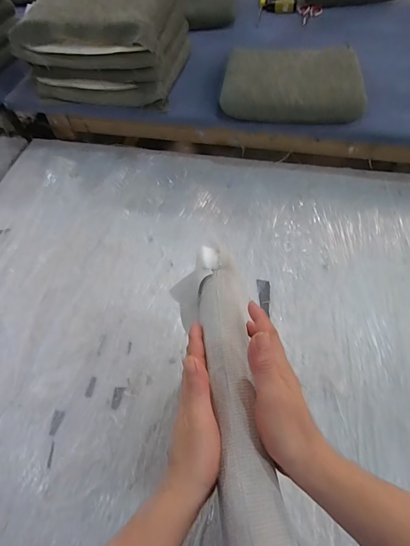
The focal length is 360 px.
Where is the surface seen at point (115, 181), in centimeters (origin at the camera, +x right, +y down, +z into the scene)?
(-29.6, -30.4, 118.7)

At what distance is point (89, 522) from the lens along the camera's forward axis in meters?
0.680

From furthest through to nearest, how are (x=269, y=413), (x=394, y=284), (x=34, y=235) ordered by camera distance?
(x=34, y=235) > (x=394, y=284) > (x=269, y=413)

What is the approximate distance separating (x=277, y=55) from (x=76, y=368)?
1.195m

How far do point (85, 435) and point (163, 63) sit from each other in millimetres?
1049

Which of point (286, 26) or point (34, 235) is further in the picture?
point (286, 26)

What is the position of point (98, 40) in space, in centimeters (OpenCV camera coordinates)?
(-30.9, -67.7, 104.1)

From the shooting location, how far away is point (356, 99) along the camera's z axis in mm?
1044

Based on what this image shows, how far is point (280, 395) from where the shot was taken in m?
0.326

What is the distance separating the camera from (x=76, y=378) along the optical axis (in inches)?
32.38

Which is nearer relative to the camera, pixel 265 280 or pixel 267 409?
pixel 267 409

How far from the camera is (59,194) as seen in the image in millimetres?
1158

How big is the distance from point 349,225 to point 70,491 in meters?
0.957

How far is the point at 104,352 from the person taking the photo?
0.859 m

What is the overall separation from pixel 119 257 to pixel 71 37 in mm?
660

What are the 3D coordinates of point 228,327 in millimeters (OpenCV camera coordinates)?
(27, 62, 408)

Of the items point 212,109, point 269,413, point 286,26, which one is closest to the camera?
point 269,413

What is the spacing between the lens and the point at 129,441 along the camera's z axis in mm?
744

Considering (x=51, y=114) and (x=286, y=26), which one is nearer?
(x=51, y=114)

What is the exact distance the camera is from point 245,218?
1073mm

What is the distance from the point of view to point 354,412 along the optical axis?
2.472ft

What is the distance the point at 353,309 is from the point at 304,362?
0.201m

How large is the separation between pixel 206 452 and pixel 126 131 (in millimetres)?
1215
